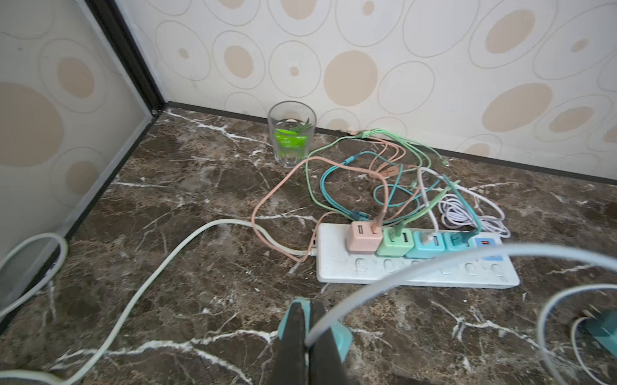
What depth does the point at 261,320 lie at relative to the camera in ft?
0.95

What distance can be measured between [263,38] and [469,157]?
502 millimetres

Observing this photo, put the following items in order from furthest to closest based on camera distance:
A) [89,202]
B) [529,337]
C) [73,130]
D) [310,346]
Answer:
[89,202], [73,130], [529,337], [310,346]

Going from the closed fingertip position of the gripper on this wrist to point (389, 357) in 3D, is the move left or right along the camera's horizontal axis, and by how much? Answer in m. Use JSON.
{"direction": "right", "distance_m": 0.109}

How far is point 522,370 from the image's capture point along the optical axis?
28.6 centimetres

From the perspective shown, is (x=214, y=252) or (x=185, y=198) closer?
(x=214, y=252)

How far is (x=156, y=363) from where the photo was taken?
25.7 centimetres

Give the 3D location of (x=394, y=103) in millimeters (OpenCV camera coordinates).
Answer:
(187, -175, 455)

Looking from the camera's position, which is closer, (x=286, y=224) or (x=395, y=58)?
(x=286, y=224)

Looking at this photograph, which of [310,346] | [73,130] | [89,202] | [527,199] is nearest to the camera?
[310,346]

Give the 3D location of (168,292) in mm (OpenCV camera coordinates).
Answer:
(-189, 129, 296)

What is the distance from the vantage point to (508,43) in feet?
1.14

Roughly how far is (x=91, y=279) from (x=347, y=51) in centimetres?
51.9

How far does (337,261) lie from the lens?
307mm

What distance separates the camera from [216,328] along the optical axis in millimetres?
280

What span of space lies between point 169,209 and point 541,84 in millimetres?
686

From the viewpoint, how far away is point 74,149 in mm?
370

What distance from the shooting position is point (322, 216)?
373 millimetres

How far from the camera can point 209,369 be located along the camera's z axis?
0.847 feet

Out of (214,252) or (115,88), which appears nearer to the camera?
(214,252)

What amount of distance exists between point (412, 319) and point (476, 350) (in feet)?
0.29

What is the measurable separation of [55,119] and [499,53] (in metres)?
0.73

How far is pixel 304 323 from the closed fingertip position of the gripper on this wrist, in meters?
0.02

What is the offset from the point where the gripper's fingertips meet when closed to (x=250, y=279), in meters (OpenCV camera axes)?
(-0.081, 0.069, 0.218)

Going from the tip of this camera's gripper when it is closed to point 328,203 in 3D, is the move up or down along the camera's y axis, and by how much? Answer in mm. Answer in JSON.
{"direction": "up", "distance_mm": 31}

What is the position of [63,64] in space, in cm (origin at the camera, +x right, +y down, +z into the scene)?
(-38.0, -18.9, 33.7)

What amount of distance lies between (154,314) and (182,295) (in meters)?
0.04
